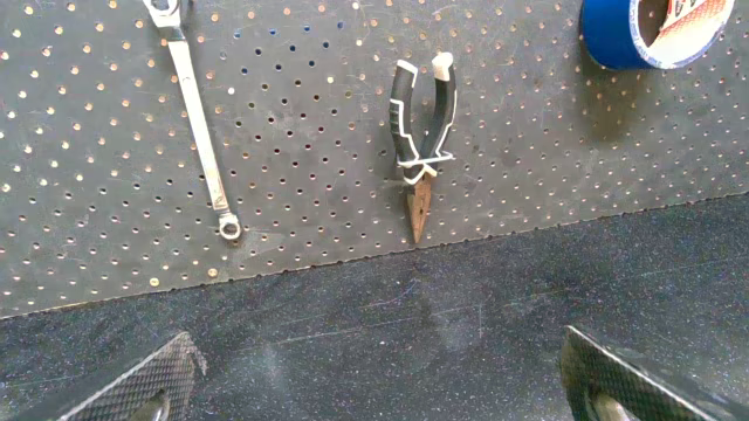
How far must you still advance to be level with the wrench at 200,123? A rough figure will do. 21 cm
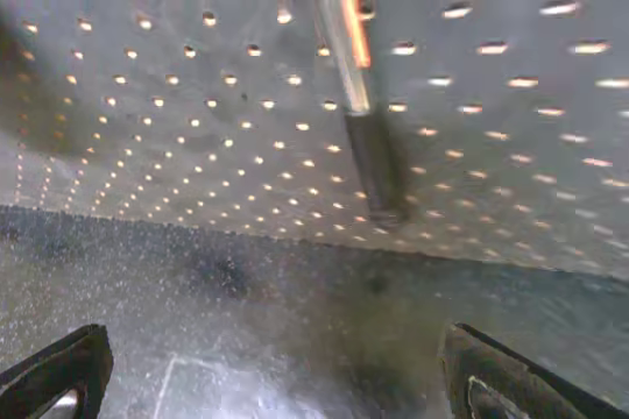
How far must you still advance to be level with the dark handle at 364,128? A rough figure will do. 8 cm
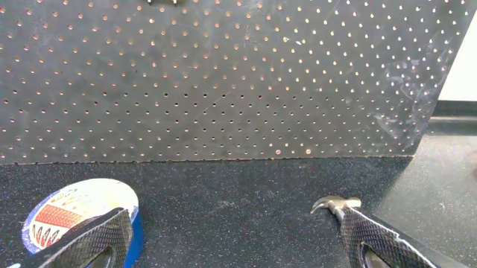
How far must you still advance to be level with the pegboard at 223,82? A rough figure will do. 25 cm
